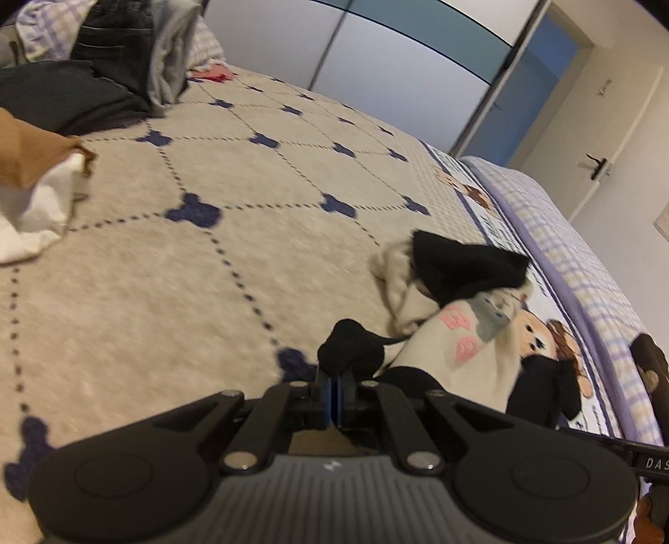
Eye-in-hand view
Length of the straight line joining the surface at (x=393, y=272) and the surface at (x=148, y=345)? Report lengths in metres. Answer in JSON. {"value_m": 0.249}
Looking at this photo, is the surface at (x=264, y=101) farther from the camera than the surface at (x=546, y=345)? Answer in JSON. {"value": true}
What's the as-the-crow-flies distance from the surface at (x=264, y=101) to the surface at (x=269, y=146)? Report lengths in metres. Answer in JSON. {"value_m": 0.334}
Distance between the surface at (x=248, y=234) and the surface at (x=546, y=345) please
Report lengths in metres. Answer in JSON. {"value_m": 0.462}
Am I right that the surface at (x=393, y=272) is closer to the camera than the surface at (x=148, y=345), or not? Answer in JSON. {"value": false}
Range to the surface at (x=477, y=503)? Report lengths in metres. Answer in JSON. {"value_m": 0.045}
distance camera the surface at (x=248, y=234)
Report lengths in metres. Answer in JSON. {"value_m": 0.310}
